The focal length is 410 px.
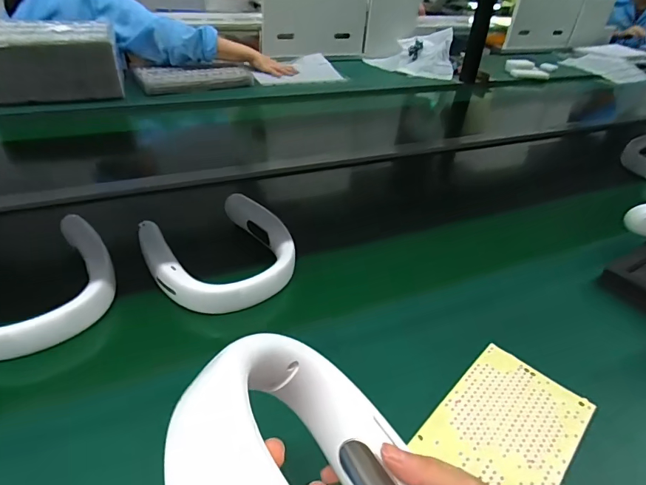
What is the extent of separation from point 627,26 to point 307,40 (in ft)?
6.051

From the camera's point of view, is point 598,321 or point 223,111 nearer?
point 598,321

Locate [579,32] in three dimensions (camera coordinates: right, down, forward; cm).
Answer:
(123.8, -101.7, 199.7)

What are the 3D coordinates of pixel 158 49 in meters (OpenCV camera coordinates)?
(-0.508, -0.595, 1.276)

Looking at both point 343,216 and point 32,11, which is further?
point 343,216

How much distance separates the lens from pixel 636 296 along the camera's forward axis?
563mm

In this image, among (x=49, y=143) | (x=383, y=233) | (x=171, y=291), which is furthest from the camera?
(x=383, y=233)

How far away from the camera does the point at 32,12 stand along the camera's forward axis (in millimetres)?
1267

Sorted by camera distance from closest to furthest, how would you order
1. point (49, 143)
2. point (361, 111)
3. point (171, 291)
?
1. point (171, 291)
2. point (49, 143)
3. point (361, 111)

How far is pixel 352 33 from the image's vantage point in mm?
1596

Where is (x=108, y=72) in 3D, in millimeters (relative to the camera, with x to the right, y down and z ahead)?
(-569, -451, 1094)

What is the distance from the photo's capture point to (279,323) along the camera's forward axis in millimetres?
562

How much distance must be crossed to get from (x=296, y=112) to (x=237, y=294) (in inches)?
56.40

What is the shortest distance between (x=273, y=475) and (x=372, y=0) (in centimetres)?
171.2

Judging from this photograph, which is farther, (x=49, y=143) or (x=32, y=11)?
(x=32, y=11)

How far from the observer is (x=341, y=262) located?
1.877 feet

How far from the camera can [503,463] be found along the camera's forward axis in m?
0.377

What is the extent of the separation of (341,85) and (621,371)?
1.164m

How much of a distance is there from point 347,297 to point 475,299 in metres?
0.417

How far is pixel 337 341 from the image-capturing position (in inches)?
21.61

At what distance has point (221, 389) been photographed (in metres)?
0.181

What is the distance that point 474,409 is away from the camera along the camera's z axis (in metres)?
0.417

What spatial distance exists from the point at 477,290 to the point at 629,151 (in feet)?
1.646
